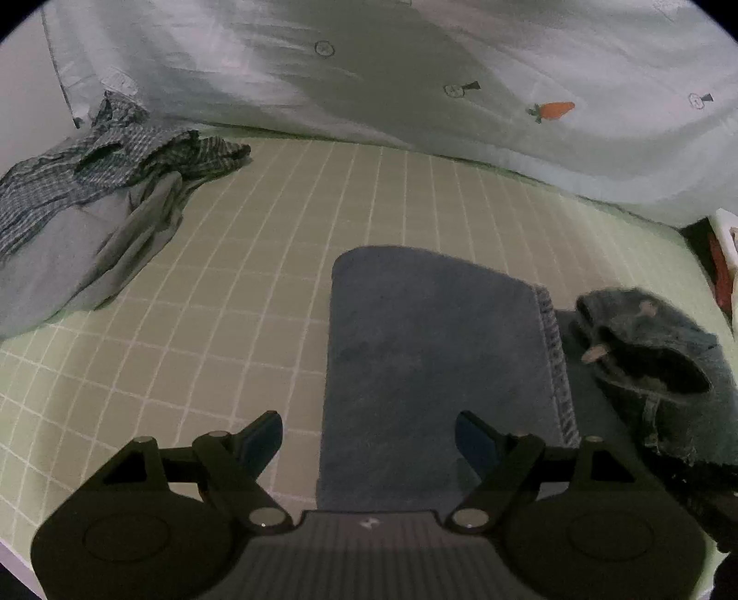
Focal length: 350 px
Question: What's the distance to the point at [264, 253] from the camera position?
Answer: Maybe 32.3 cm.

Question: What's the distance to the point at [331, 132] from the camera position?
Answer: Maybe 46.7 cm.

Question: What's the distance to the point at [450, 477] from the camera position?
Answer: Maybe 19.2 cm.

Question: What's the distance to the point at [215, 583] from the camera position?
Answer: Maybe 3.9 cm.

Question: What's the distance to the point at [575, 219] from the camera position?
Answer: Maybe 42.8 cm.

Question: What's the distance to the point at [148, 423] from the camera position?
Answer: Maybe 21.0 cm.

